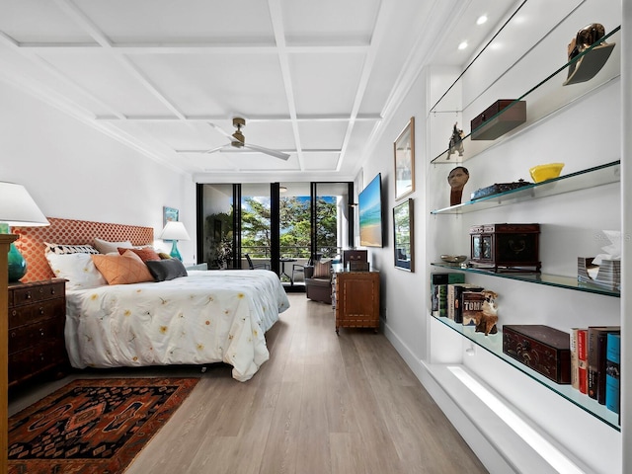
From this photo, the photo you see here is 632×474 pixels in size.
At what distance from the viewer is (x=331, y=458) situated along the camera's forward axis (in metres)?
1.55

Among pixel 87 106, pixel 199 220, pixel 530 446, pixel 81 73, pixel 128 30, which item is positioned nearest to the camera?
pixel 530 446

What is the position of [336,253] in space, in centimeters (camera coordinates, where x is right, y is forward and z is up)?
(48, 695, -38)

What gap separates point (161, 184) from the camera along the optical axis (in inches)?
206

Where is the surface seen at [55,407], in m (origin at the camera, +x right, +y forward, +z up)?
(-1.79, 2.03, -1.17)

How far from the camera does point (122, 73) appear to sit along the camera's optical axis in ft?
8.67

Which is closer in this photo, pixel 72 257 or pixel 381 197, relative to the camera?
pixel 72 257

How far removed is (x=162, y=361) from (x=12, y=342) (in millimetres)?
986

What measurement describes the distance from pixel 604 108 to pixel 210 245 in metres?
6.74

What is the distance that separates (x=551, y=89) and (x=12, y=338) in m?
3.52

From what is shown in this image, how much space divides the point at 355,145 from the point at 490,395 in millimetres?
3729

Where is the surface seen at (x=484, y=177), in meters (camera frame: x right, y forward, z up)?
(1.12, 1.96, 0.40)

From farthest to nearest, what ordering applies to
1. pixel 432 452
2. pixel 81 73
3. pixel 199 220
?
pixel 199 220 → pixel 81 73 → pixel 432 452

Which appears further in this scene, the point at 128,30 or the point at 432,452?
the point at 128,30

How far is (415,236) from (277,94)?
1.98 metres

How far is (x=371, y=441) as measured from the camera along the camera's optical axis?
65.9 inches

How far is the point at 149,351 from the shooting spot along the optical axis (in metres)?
2.51

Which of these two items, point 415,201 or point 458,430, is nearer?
point 458,430

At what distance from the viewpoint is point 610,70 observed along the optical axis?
1084mm

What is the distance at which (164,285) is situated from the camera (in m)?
2.85

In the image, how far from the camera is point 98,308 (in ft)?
8.30

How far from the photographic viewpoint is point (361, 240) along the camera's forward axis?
5.08 m

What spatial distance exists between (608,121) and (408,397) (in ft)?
6.42
